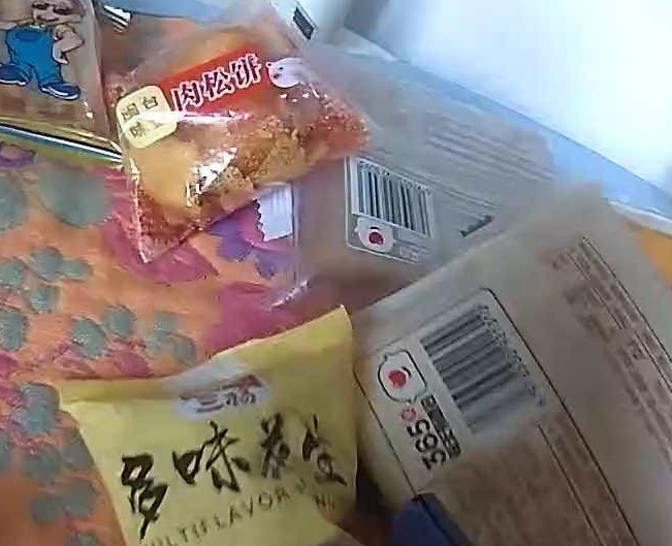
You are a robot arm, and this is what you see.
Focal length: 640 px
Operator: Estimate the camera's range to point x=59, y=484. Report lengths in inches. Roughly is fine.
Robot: around 4 in
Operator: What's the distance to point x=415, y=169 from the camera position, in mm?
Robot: around 202 mm
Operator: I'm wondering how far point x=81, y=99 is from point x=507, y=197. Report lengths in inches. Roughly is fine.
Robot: around 6 in
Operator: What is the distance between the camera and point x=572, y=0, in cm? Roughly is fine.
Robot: around 38 cm
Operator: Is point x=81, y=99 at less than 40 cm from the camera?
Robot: yes
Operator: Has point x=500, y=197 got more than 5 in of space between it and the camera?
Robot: yes
